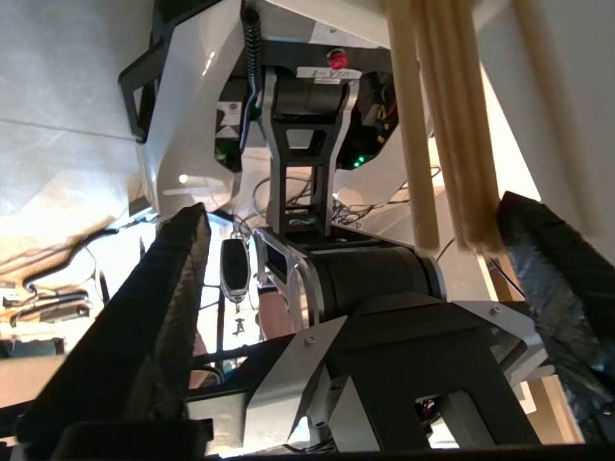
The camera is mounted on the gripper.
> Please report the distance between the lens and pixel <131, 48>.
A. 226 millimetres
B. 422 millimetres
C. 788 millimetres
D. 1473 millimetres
C
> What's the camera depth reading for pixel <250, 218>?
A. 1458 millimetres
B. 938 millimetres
A
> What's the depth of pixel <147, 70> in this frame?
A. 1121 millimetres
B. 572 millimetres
B
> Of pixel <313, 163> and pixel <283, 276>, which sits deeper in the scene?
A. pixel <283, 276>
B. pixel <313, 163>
B
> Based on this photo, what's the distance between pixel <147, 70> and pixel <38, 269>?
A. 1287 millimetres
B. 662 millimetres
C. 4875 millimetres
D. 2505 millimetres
A
